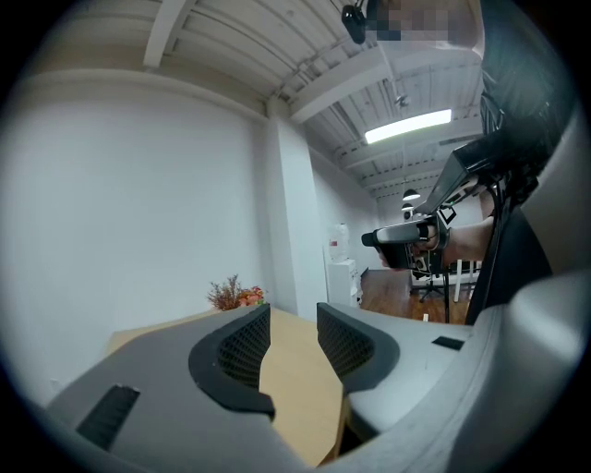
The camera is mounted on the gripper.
### Measure how far the surface at (251, 199) and the surface at (343, 125) are from each other. (Unit: m)
about 2.38 m

### Tell me whether the surface at (343, 125) is closer to the camera than the surface at (174, 275).
no

### I need to know which of the surface at (317, 258) and the surface at (350, 186) is farther from the camera.
the surface at (350, 186)

